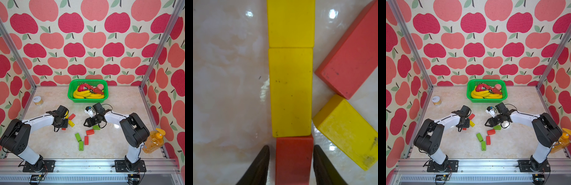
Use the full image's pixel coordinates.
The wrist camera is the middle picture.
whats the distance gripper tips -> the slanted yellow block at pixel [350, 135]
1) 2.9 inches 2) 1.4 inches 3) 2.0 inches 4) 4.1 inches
3
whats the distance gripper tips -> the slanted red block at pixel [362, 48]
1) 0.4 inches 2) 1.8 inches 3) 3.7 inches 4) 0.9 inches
3
